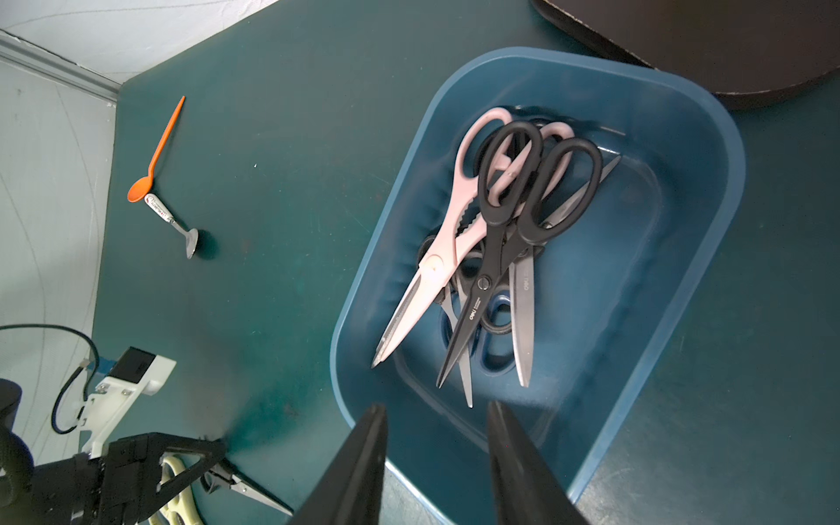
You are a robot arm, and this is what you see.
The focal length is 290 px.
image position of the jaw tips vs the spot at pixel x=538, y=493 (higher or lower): higher
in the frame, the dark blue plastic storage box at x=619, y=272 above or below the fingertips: above
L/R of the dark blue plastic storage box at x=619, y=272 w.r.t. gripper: right
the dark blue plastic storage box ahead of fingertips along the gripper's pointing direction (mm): 107
